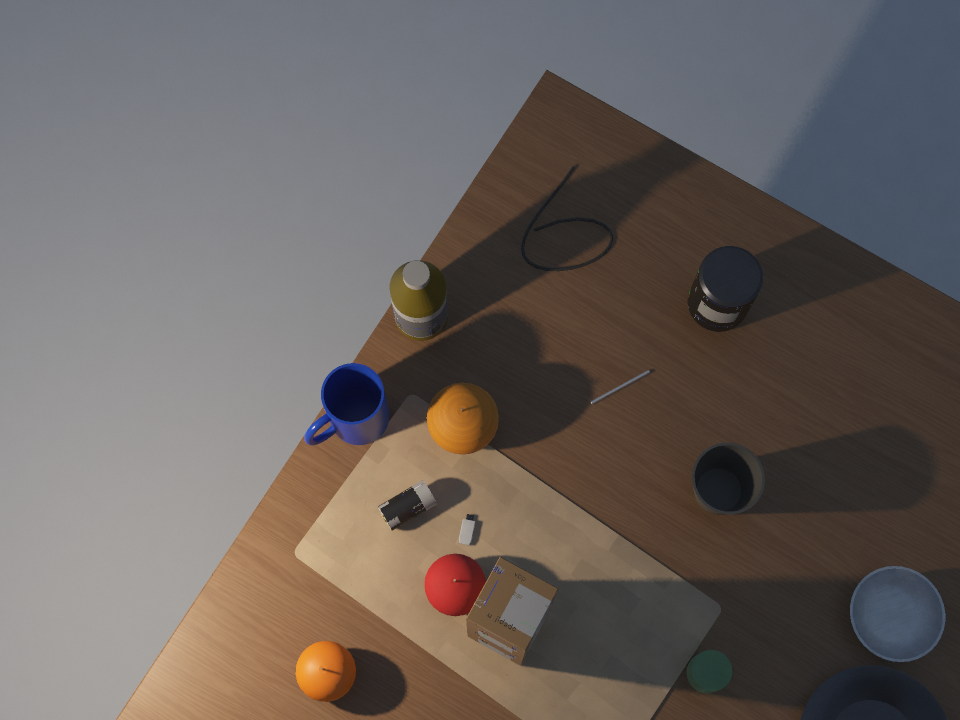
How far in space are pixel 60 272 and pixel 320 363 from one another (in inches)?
17.87

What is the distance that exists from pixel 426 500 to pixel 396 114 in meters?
1.000

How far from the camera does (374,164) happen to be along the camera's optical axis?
8.545 ft

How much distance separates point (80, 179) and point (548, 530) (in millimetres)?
1175

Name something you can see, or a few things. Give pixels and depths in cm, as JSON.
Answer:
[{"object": "bowl", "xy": [897, 614], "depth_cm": 180.6}, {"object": "cup", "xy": [727, 479], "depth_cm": 184.8}]

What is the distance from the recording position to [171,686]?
1789 millimetres

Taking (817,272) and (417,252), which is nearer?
(817,272)

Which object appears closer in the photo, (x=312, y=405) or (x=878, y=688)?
(x=878, y=688)

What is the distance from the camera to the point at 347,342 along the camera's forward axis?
252.4cm

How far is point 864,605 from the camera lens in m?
1.807

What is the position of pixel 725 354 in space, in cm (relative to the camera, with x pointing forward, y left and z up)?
(189.2, -29.6, 0.7)

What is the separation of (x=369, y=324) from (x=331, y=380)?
2.463 ft

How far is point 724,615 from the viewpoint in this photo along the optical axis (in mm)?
1810

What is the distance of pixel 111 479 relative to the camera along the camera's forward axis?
2.465 meters

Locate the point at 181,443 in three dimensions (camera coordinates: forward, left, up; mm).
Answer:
(2480, 472, -132)

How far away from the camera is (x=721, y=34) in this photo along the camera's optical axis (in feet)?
8.750

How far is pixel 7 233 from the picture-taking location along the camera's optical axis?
101.28 inches

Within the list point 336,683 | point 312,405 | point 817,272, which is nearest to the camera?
point 336,683
